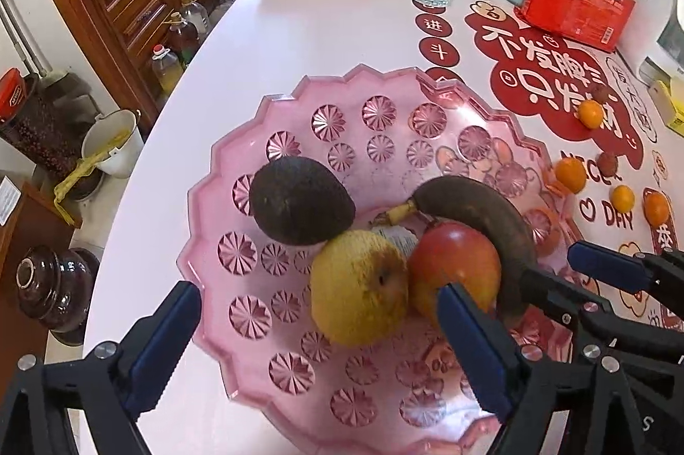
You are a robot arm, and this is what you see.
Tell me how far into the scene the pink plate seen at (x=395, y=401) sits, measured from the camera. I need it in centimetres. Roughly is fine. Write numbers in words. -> Sixteen centimetres
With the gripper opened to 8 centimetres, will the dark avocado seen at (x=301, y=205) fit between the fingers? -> Yes
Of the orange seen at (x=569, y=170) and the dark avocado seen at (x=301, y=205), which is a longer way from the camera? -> The orange
